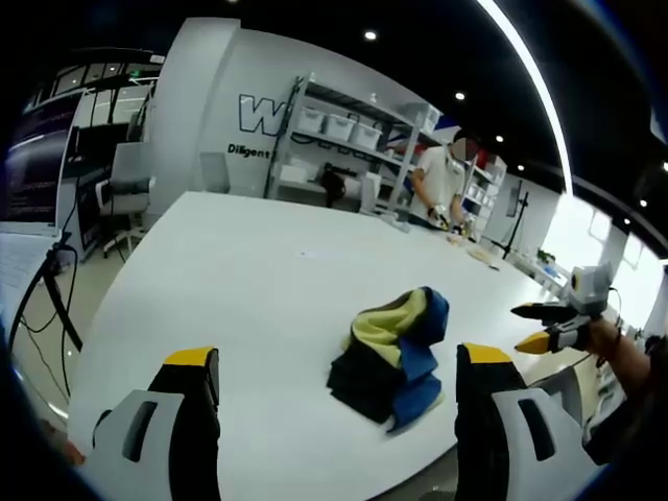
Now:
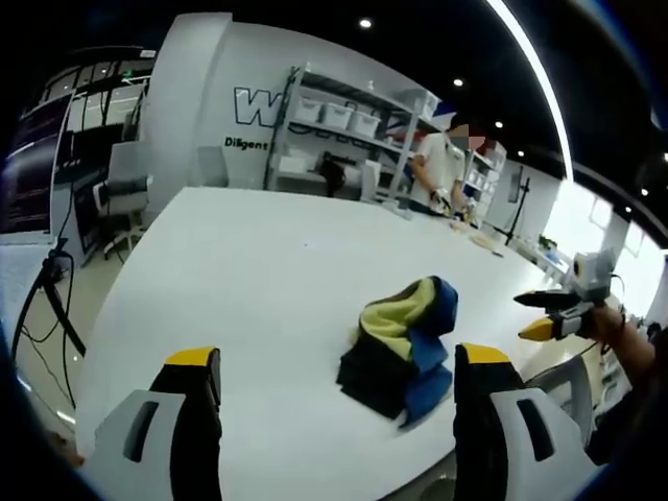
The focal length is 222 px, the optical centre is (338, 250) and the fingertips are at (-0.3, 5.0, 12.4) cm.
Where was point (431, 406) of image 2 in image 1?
[418, 413]
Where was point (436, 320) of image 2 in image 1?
[427, 330]
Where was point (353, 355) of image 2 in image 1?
[344, 360]
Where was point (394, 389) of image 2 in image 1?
[382, 395]
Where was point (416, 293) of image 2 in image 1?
[408, 303]
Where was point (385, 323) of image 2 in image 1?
[376, 330]
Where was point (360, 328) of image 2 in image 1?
[352, 335]
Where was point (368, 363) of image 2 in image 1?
[359, 369]
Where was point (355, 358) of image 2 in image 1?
[346, 364]
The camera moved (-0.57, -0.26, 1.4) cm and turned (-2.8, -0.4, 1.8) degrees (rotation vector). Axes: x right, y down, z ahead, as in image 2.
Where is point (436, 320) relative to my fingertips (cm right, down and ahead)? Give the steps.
Same point in image 1: (427, 330)
Lens distortion: too large to triangulate
Depth by eye ≈ 32.7 cm
Right of the camera ≈ 16.1 cm
Down from the camera ≈ 11.6 cm
From the fingertips = (right, down, depth) - fingertips = (16.1, 11.6, 32.7) - (-0.3, 5.0, 12.4) = (16.4, 6.6, 20.3) cm
Would the fingertips close on that exact spot? no
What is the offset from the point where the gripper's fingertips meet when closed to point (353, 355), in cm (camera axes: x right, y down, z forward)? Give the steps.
Same point in image 1: (344, 360)
Lens distortion: small
Corrected for the turn = (344, 360) rotated by (2.8, 0.4, -1.8) degrees = (349, 347)
Parallax in y = 347 - 355 = -8 px, too small to triangulate
Depth by eye ≈ 29.4 cm
Right of the camera ≈ 2.1 cm
Down from the camera ≈ 15.1 cm
From the fingertips = (right, down, depth) - fingertips = (2.1, 15.1, 29.4) - (-0.3, 5.0, 12.4) = (2.4, 10.1, 17.0) cm
Would the fingertips close on that exact spot? no
